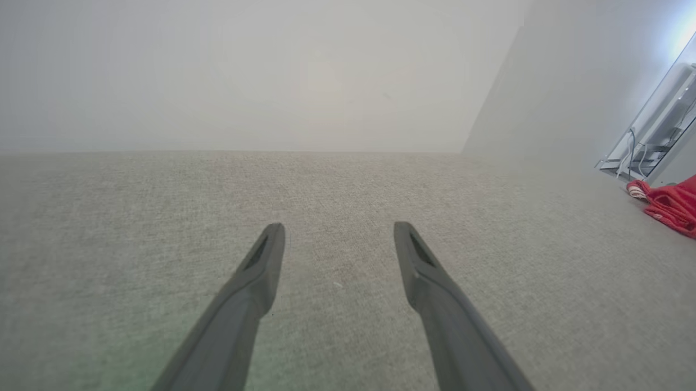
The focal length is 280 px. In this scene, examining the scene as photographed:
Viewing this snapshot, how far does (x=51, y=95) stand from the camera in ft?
0.94

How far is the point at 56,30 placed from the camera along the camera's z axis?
0.26 m

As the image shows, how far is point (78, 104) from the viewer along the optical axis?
307 mm

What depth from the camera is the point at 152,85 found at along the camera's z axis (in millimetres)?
337

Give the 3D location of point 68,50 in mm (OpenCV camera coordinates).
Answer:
(-309, -160, 276)

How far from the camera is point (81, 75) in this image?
29.4 cm

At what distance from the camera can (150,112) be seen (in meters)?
0.35

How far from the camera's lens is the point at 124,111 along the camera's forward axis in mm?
336

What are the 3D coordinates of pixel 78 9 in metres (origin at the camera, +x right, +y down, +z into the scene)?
(-0.286, -0.198, 0.262)

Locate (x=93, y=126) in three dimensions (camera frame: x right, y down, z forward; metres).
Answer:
(-0.320, -0.086, 0.326)

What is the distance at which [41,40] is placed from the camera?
0.852 ft

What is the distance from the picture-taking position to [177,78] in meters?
0.34
